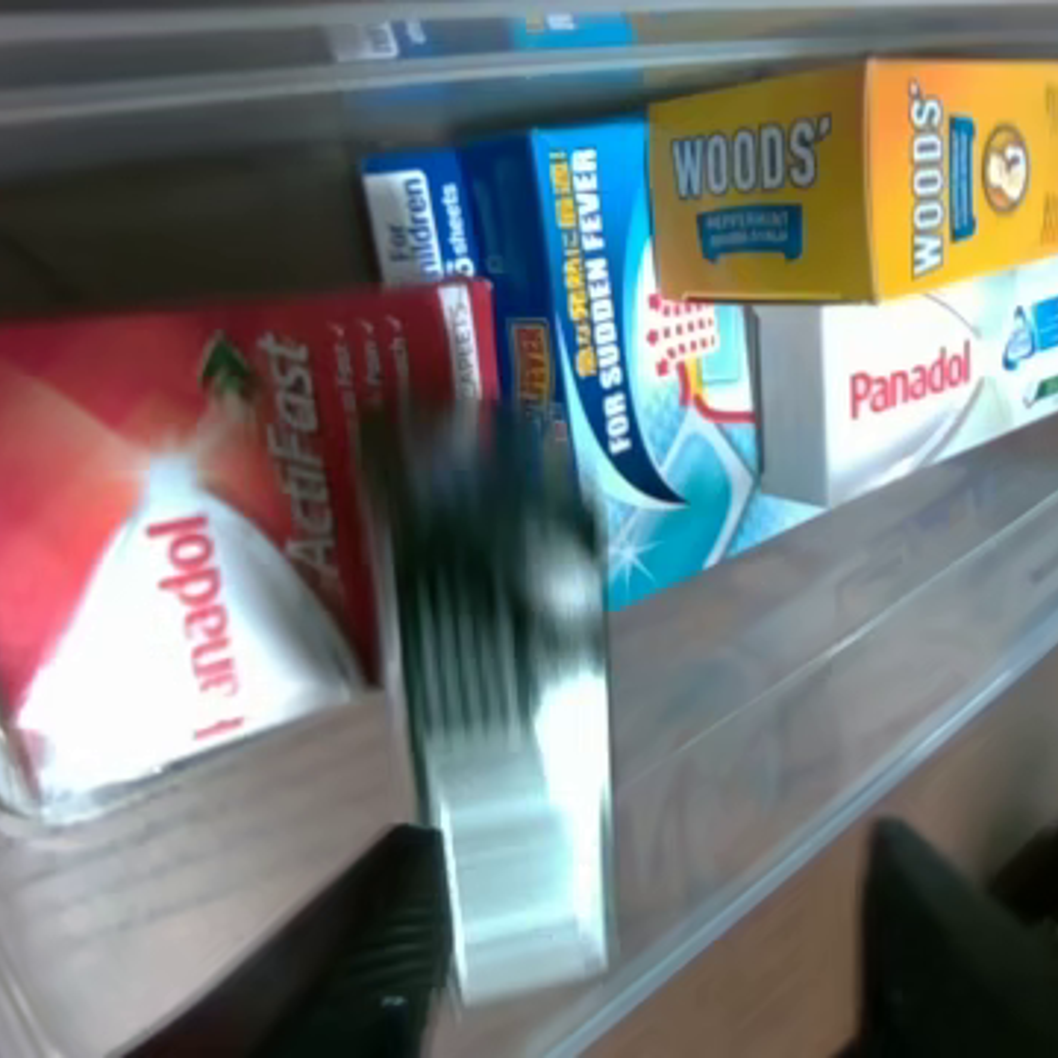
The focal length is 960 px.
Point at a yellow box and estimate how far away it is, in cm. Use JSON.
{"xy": [886, 177], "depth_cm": 16.4}
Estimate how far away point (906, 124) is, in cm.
16.4
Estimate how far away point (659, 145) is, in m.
0.20
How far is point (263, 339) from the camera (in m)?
0.15
